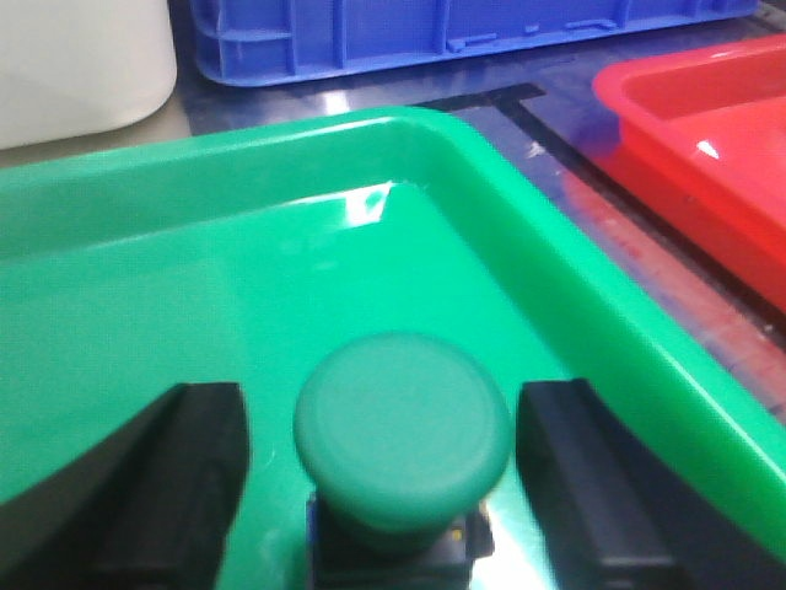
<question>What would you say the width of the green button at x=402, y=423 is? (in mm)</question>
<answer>38 mm</answer>
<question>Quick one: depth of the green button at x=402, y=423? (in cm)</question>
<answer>10.9 cm</answer>
